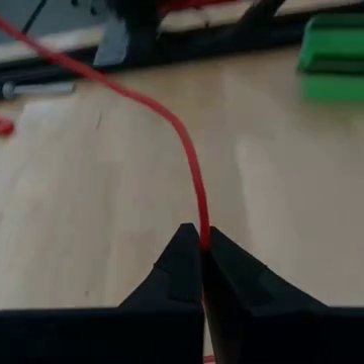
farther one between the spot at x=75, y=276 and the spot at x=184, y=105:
spot at x=184, y=105
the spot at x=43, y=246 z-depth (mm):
320
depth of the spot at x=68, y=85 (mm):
503
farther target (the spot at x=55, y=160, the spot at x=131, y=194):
spot at x=55, y=160
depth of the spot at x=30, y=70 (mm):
536
